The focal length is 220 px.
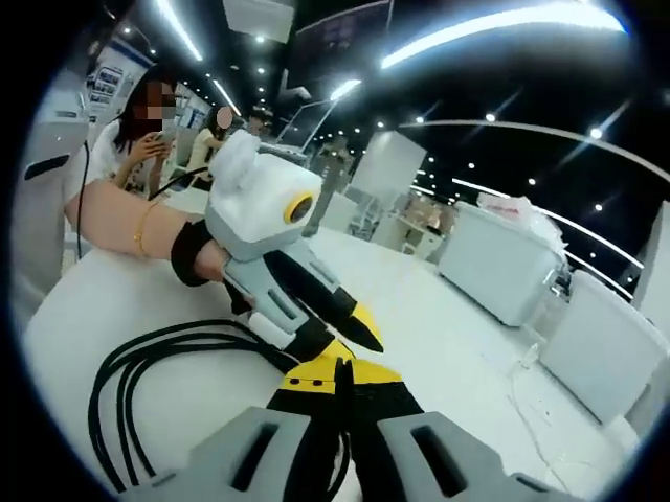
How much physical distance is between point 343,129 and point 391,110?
59.66 inches

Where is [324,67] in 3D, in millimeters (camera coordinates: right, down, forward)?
(-107, -755, 670)

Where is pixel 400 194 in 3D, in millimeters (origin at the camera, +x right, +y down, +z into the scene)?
(1098, -1260, 4652)

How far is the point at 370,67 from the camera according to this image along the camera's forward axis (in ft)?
1.764

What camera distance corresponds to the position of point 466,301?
595 millimetres

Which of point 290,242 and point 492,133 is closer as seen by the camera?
point 290,242

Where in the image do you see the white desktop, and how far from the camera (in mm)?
[451, 335], 340 mm

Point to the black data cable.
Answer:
(129,392)

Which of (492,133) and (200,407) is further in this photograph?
(492,133)

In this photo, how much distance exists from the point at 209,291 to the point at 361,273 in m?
0.304

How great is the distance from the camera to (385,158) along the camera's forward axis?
4.750 metres

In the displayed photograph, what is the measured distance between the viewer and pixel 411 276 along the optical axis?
1.939ft

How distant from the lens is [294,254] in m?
0.189

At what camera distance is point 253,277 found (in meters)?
0.142

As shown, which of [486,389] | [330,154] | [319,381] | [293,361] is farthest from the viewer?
[330,154]

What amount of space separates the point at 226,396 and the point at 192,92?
7.025 metres

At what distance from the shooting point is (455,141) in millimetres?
4022

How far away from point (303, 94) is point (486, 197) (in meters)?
1.641

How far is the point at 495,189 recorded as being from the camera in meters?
4.176
